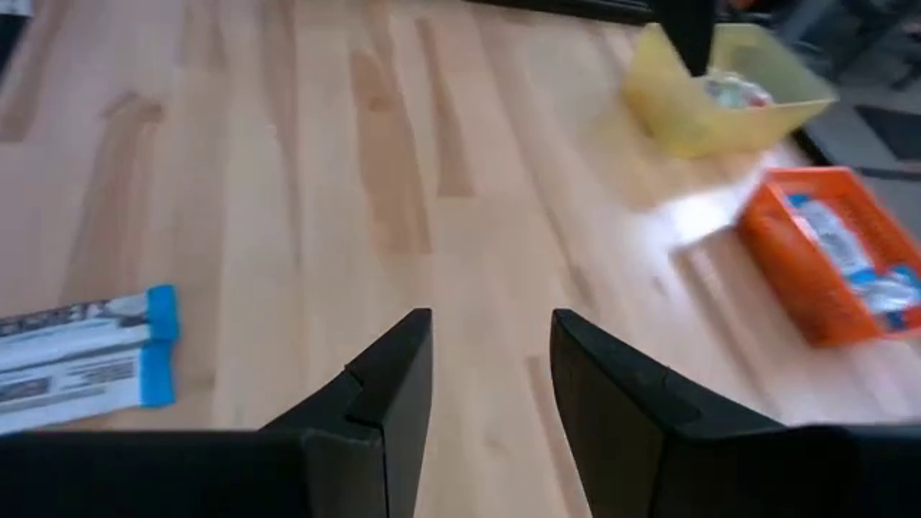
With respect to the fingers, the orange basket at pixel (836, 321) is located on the right.
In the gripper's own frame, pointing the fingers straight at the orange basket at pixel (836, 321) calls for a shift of 26.4 cm right and 10.7 cm down.
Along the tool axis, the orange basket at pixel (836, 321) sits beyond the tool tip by 20.5 cm.
